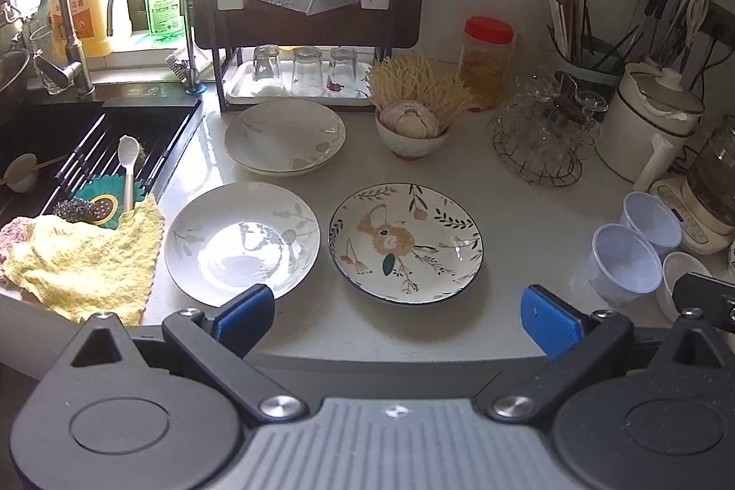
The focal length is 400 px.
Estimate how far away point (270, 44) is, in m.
0.660
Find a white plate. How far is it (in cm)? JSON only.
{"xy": [242, 242], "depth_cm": 46.1}
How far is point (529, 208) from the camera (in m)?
0.582
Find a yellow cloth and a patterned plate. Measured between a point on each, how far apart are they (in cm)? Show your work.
Yellow cloth: at (82, 262), depth ≈ 38.2 cm
Patterned plate: at (406, 242), depth ≈ 49.3 cm
Offset across the image ≈ 41.5 cm
Depth offset = 49.3 - 38.2 = 11.1 cm
Distance = √(offset across the image² + depth offset²) = √(41.5² + 11.1²) = 43.0 cm
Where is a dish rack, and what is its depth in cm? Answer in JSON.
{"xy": [305, 24], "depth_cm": 63.2}
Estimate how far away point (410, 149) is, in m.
0.573
